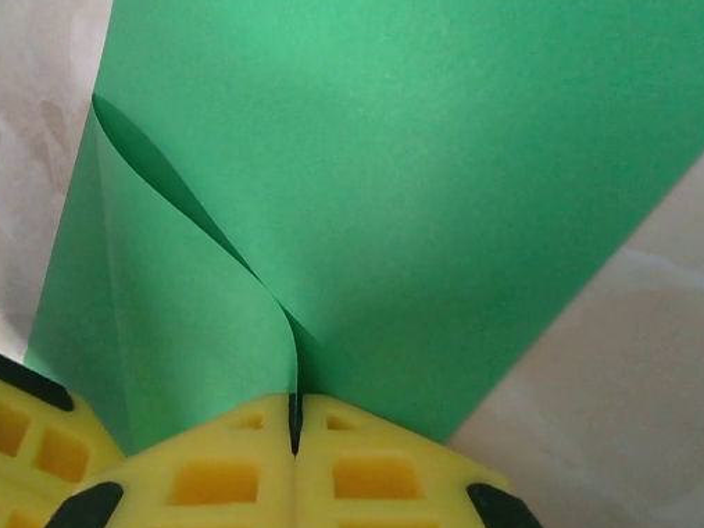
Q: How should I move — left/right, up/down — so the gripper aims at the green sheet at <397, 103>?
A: right 0.5 inches; up 2.1 inches
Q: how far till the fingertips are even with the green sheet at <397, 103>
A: roughly 0.2 inches
